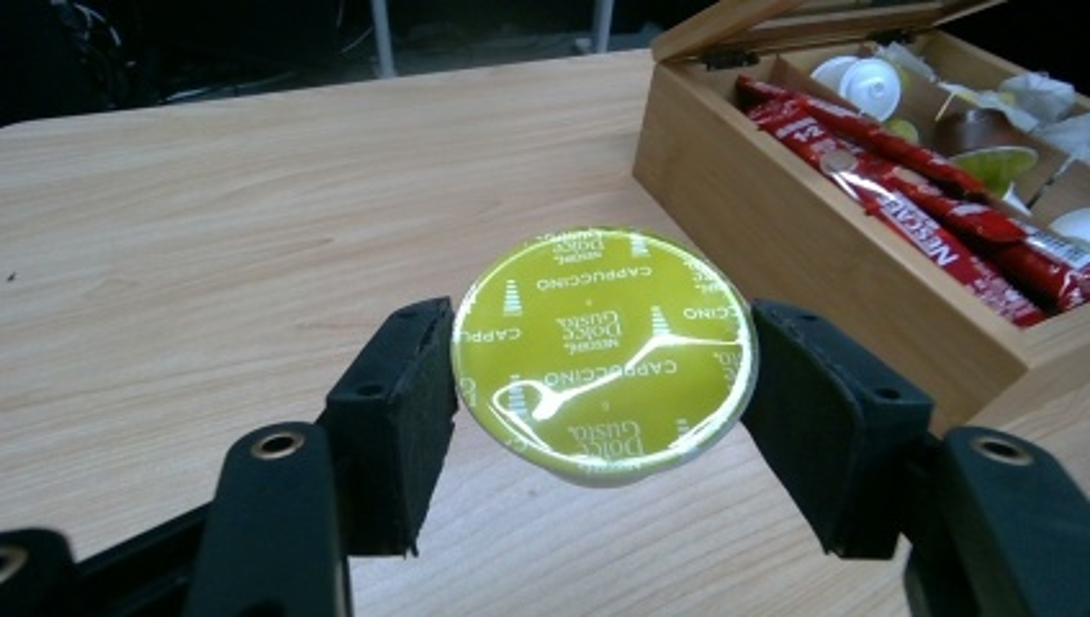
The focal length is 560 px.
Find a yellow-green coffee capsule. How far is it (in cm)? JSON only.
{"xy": [605, 350], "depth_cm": 8.5}
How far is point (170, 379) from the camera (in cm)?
23.5
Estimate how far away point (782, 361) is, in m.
0.083
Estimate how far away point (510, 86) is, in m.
0.438
